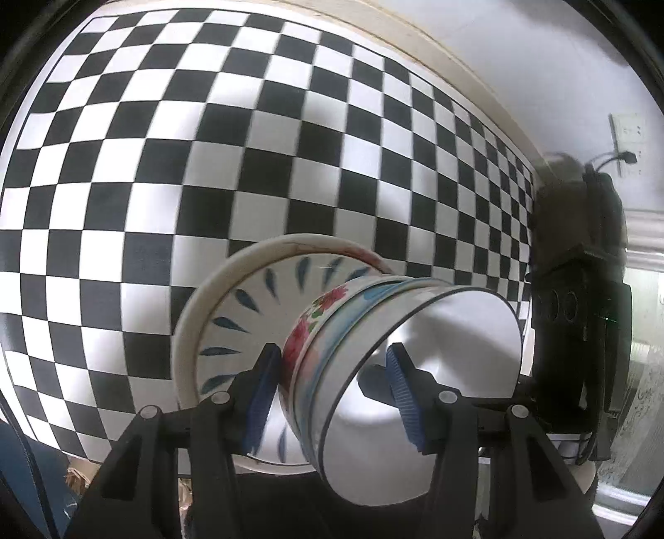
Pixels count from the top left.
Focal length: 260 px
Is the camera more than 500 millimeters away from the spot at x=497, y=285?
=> No
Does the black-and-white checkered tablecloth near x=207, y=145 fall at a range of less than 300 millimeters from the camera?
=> Yes
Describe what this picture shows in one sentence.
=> A wrist or hand-held camera looks down past black gripper fingers at a stack of bowls and a plate with blue leaf-like marks, with a black-and-white checkered surface beyond them.
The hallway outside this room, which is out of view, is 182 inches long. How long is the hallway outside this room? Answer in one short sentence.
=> The hallway is 182 inches long.
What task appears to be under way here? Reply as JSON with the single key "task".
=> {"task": "gripping or stacking bowls on a plate"}
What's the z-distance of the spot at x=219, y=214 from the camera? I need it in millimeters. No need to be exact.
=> The distance from the camera to the spot at x=219, y=214 comes out to 170 millimeters.
